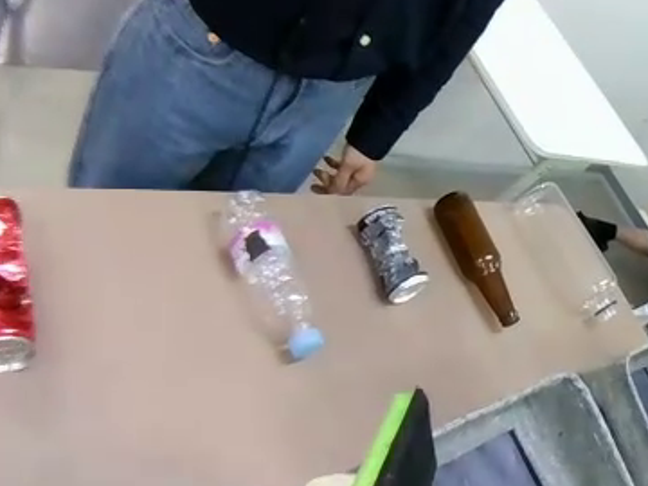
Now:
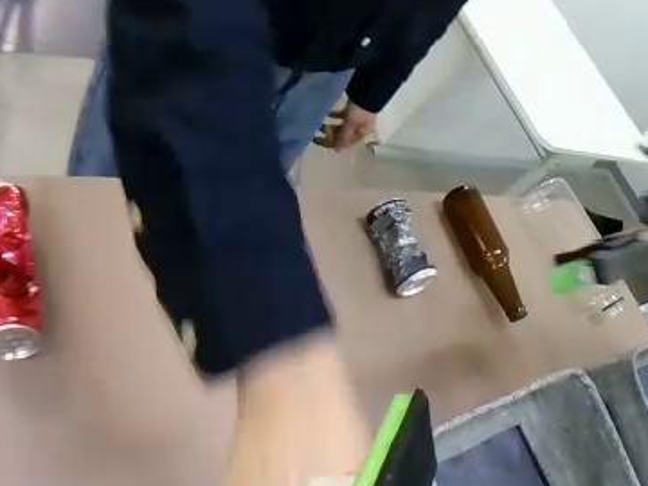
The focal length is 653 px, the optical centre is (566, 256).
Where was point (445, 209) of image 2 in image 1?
[436, 216]
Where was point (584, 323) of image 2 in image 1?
[577, 327]
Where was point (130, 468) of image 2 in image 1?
[125, 478]
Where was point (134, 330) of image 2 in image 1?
[127, 340]
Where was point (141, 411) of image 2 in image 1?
[135, 421]
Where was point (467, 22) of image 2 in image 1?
hidden
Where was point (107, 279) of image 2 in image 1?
[99, 290]
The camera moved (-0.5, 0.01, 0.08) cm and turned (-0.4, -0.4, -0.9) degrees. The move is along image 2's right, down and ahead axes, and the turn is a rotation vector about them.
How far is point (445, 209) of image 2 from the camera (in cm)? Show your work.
Match in image 1: (436, 216)
Lens distortion: small
Without the rotation = (436, 216) rotated by (0.4, 0.4, 0.9) degrees = (441, 209)
Parallax in x = 441 - 445 = -4 px, too small to triangulate
Depth by eye ≈ 87.3 cm
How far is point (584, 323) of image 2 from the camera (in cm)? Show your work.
Match in image 1: (577, 327)
Lens distortion: small
Without the rotation = (577, 327) rotated by (0.4, 0.4, 0.9) degrees = (580, 323)
Parallax in x = 580 - 584 = -4 px, too small to triangulate
Depth by eye ≈ 99.0 cm
